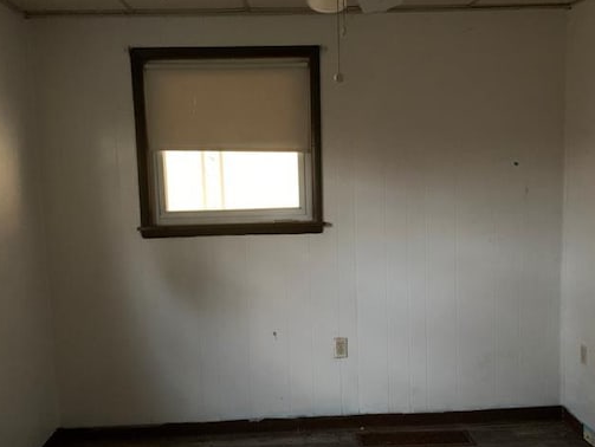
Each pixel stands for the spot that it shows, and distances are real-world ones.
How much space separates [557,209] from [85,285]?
2.62 m

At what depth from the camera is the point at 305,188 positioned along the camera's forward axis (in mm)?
3026

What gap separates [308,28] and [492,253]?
1.57 metres

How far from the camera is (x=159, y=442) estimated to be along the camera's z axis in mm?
2988

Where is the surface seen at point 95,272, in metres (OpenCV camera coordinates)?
(-1.10, 0.27, 2.99)

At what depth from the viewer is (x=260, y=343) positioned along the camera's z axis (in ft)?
9.97

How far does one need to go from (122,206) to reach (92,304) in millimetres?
566

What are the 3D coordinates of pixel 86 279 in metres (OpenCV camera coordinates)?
(-1.14, 0.31, 3.00)

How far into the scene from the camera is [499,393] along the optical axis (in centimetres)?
308

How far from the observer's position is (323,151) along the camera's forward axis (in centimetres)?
295

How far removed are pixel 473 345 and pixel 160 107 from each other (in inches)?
85.2

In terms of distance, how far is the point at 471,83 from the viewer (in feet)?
9.69

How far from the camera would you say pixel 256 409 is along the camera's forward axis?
3.07 meters

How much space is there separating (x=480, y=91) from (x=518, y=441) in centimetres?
188

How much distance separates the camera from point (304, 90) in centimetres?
295

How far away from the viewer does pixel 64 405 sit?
3.05 meters

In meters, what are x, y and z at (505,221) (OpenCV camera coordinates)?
(1.15, -0.01, 3.00)

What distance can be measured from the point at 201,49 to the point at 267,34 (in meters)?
0.35
